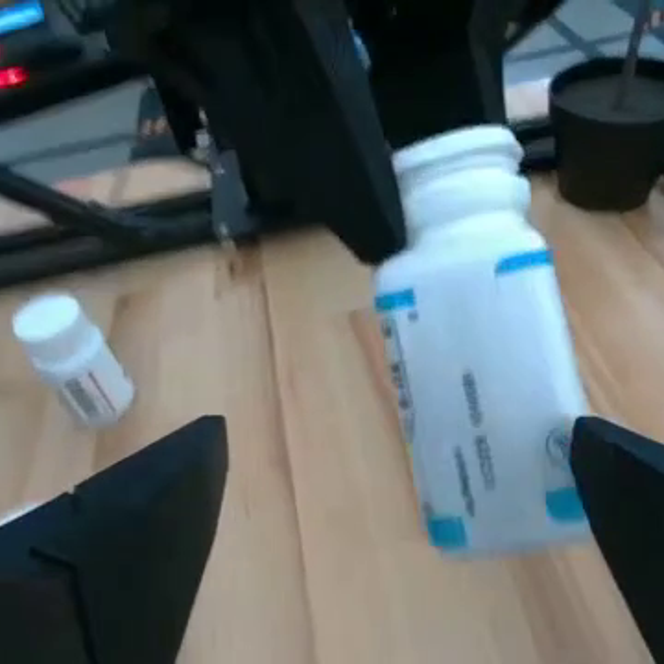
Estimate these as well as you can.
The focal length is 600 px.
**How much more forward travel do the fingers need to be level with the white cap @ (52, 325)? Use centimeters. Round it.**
27 centimeters

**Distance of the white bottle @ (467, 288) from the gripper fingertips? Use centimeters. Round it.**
3 centimeters

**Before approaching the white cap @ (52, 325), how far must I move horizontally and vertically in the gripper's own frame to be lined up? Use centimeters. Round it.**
left by 20 centimeters, down by 7 centimeters

